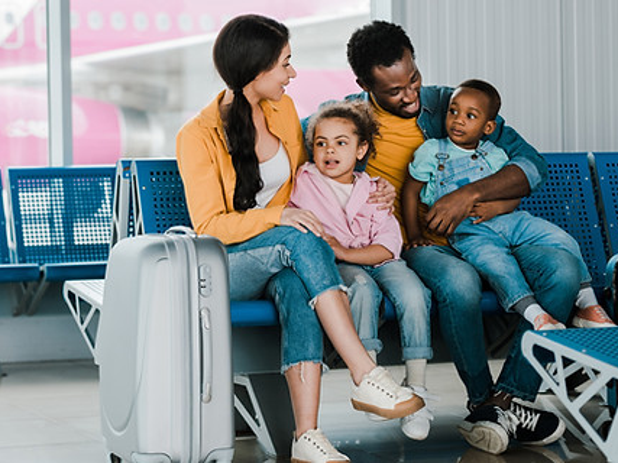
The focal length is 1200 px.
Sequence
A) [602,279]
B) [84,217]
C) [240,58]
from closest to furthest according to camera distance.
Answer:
[240,58] → [602,279] → [84,217]

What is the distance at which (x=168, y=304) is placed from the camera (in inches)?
126

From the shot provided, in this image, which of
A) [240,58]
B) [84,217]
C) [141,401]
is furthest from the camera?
[84,217]

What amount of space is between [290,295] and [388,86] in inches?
42.6

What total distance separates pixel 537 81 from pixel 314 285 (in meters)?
4.00

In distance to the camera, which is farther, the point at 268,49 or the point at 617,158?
the point at 617,158

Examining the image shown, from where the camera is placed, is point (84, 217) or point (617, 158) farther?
point (84, 217)

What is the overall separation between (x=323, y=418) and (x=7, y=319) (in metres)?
2.55

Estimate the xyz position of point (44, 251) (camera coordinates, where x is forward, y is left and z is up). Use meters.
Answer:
(6.34, 1.41, -0.10)

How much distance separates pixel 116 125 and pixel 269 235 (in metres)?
3.70

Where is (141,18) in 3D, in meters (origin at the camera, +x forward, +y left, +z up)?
(7.16, 1.01, 1.28)

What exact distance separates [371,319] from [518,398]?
567mm

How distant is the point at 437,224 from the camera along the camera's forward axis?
13.3 ft

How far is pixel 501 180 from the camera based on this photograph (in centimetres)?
411

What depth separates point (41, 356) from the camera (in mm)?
6602

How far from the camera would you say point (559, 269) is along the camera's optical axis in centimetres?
386

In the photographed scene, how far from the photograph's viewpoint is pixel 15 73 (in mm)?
6812

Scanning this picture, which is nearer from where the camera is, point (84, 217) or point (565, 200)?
point (565, 200)

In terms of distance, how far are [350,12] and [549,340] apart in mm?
5194

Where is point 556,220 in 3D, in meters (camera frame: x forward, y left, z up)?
(4.68, -0.96, 0.04)

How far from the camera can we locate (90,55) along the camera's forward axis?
7.01m

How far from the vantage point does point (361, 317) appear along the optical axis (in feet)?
11.9

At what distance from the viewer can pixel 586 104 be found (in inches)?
281
